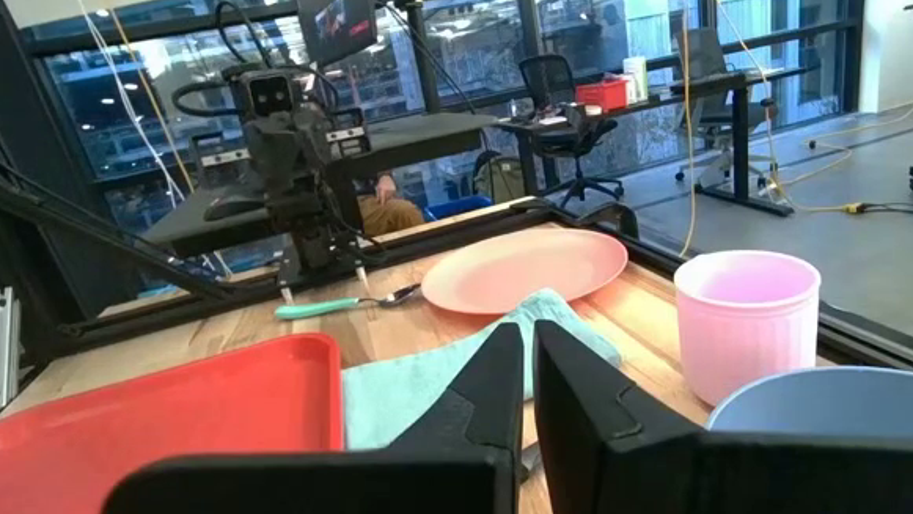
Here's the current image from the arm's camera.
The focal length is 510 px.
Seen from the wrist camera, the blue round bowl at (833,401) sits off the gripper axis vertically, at 11 centimeters down.
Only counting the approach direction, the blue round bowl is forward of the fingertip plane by 12 centimeters.
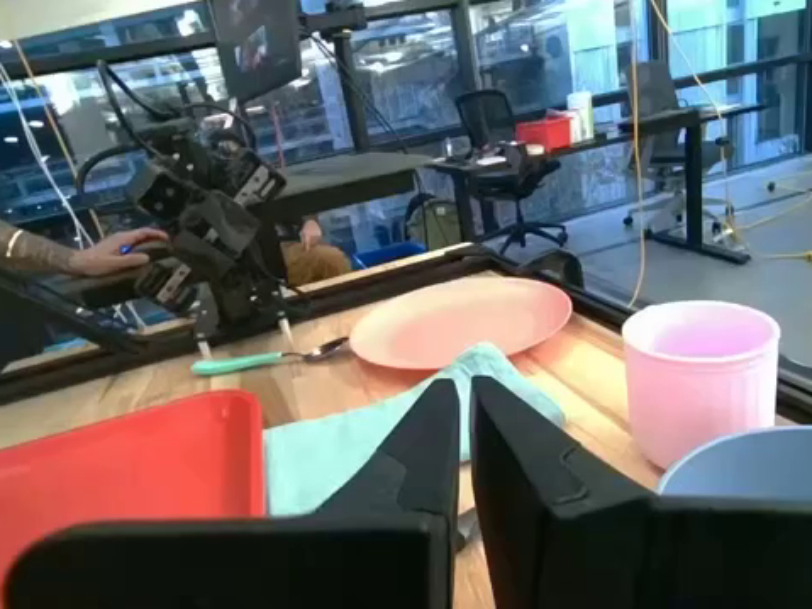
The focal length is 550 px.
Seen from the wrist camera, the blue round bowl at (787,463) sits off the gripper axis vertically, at 11 centimeters down.
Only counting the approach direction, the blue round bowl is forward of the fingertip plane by 12 centimeters.
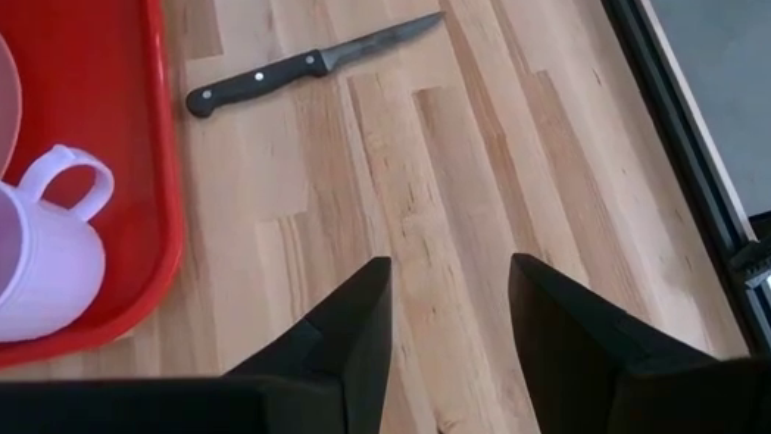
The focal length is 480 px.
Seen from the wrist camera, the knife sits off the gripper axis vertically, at 2 centimeters up.
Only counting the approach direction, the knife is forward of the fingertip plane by 28 centimeters.
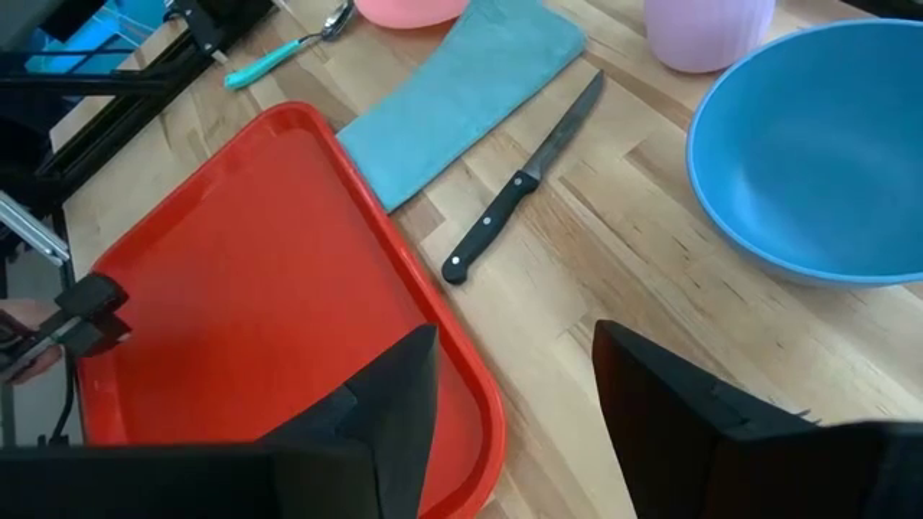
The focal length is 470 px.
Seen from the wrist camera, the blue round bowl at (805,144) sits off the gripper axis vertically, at 2 centimeters up.
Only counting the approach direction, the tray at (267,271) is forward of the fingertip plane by 32 centimeters.
